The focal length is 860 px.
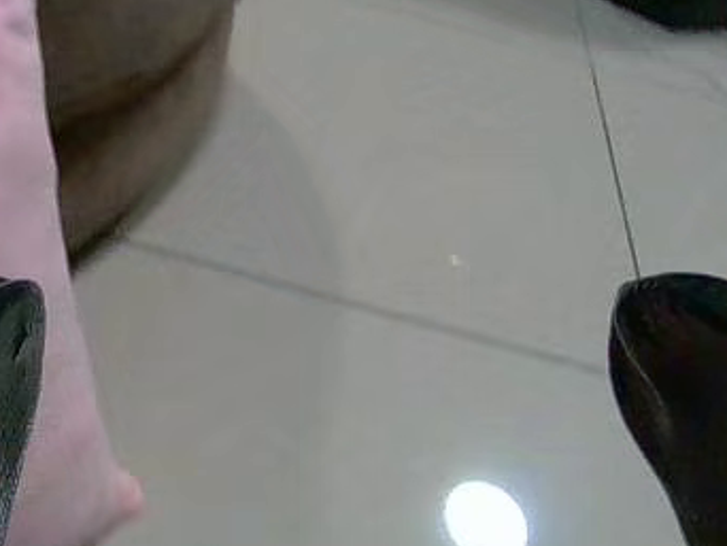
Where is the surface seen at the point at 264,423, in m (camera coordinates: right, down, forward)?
(-0.075, 0.112, 0.643)

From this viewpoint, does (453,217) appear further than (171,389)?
Yes

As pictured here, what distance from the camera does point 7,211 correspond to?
357 millimetres

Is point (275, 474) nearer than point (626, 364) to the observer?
No

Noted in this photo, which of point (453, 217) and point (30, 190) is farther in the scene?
point (453, 217)

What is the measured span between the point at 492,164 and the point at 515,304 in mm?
194

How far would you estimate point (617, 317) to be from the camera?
0.344ft

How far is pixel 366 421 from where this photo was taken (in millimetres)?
676

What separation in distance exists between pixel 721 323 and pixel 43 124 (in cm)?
35.3

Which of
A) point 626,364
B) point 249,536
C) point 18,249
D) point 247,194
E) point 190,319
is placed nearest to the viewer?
point 626,364

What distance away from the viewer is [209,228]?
30.31 inches

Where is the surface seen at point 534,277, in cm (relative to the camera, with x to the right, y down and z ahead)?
(16.0, 0.3, 85.0)

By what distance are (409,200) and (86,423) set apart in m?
0.470

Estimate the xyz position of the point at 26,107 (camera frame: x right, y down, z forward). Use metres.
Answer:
(-0.148, -0.073, 0.361)

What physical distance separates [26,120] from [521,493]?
1.542 ft

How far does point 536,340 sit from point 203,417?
1.054 feet

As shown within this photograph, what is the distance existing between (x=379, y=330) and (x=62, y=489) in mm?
338

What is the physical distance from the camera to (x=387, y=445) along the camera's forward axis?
667 millimetres

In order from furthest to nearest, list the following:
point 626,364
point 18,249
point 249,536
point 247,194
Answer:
point 247,194
point 249,536
point 18,249
point 626,364

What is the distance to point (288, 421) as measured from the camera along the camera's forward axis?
2.137ft

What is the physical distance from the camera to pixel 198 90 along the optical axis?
2.459 ft

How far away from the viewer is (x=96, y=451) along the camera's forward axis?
0.500 meters

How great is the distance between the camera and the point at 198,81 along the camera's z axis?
29.04 inches
